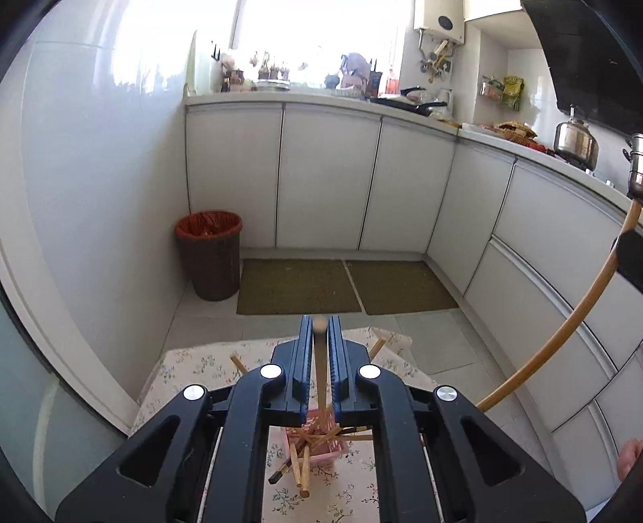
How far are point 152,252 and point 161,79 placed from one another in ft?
1.875

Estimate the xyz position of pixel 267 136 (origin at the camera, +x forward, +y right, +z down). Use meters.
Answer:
(0.873, -0.214, -0.497)

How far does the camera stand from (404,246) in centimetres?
126.5

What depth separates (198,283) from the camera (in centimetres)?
89.3

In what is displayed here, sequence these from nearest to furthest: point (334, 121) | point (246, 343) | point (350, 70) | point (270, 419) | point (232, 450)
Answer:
point (232, 450) < point (270, 419) < point (246, 343) < point (334, 121) < point (350, 70)

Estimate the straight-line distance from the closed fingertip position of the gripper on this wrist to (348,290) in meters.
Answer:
0.975

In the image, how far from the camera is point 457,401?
0.060 metres

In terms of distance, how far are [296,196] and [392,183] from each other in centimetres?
43.6

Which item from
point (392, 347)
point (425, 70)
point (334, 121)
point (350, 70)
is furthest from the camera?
point (425, 70)

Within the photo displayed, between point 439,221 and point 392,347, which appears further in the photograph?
point 439,221

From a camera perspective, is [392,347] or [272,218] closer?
[392,347]

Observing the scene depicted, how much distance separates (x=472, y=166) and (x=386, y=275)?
0.684 metres

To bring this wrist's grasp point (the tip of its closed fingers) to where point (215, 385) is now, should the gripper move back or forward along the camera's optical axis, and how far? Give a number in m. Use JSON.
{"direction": "forward", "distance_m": 0.255}

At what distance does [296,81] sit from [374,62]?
53.1cm

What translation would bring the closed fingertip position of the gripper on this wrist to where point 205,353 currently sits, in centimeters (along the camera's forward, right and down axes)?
(30.6, -23.3, 14.5)

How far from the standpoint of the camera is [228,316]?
87.9 centimetres

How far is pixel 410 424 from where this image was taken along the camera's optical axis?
5.5 cm

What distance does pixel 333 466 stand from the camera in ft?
0.955

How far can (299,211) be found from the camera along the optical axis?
1.077 meters

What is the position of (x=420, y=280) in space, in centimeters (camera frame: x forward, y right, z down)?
(121.2, 50.7, 8.9)

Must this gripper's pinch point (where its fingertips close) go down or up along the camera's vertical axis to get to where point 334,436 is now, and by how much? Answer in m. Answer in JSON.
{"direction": "down", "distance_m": 0.181}

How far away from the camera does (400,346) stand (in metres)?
0.591

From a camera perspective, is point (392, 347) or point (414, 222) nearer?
point (392, 347)

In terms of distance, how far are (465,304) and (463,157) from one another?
0.684 m

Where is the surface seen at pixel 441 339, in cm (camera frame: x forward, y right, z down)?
(88.5, 48.3, 30.7)

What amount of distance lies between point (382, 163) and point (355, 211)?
253 mm

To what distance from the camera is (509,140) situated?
89.0 centimetres
